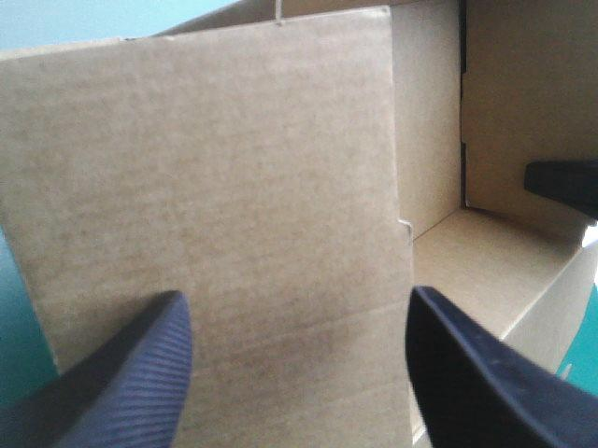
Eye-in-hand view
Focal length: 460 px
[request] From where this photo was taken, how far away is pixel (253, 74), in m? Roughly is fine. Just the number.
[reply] 0.11
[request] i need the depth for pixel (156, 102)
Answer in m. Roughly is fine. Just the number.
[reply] 0.10
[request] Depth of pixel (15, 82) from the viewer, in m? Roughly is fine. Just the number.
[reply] 0.09
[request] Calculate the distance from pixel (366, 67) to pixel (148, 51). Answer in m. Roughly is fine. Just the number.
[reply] 0.05
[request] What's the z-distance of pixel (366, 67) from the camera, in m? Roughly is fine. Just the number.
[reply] 0.11
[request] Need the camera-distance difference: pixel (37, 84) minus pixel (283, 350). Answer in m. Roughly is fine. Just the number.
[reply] -0.04
